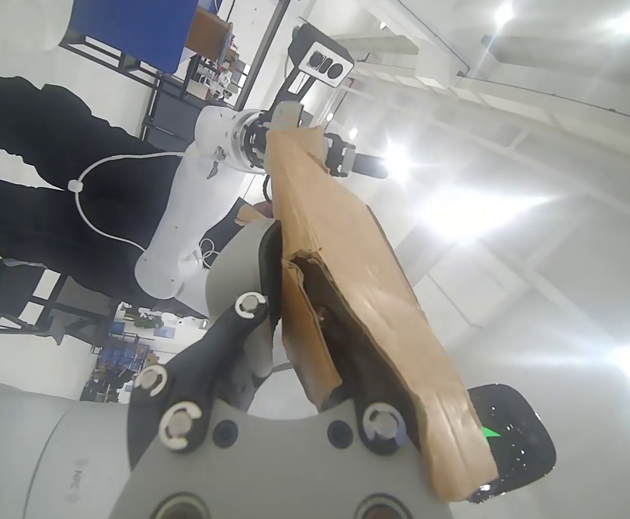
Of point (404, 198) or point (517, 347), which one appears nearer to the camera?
point (517, 347)

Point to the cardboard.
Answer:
(341,254)

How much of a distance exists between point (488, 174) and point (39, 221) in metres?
5.875

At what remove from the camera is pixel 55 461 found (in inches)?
9.09

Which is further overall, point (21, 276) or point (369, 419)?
point (21, 276)

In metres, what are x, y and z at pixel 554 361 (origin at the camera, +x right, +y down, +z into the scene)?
(3.336, 1.426, 3.944)

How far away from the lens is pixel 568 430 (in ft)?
10.924

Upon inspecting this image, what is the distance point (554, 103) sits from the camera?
4083 mm

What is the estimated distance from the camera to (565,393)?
145.49 inches

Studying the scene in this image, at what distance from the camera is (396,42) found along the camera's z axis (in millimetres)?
5496

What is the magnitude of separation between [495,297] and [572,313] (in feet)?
3.258

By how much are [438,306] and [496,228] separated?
164.6cm

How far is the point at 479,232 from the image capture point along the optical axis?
491.1cm

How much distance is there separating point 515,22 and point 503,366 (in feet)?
17.670

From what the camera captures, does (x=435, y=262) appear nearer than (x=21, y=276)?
No

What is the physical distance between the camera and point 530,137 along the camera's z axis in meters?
4.604

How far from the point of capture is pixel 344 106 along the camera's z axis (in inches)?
269.15

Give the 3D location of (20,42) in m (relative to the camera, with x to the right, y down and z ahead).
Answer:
(-0.346, -0.257, 0.240)
